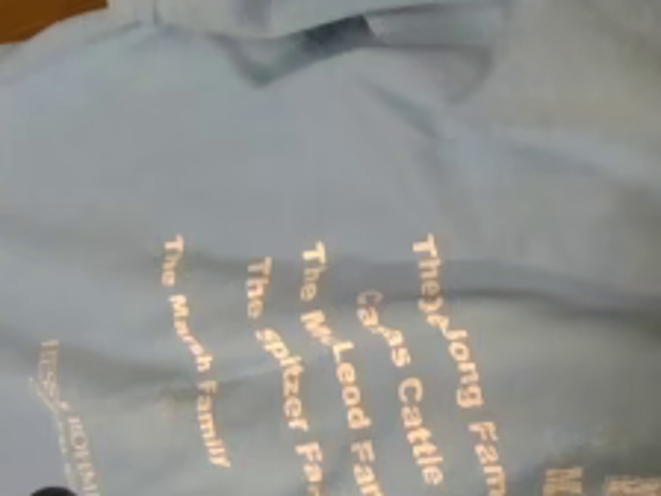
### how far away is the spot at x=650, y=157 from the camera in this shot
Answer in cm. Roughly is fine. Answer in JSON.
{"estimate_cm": 28}

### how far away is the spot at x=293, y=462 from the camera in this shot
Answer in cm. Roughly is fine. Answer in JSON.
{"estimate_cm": 33}

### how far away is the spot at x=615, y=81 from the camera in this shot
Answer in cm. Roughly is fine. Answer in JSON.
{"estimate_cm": 28}

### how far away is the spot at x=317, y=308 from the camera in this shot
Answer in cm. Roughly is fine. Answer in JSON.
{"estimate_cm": 32}

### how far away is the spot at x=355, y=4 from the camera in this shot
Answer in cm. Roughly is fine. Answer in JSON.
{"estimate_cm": 31}

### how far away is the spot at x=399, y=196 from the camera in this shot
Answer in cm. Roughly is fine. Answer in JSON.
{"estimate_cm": 31}

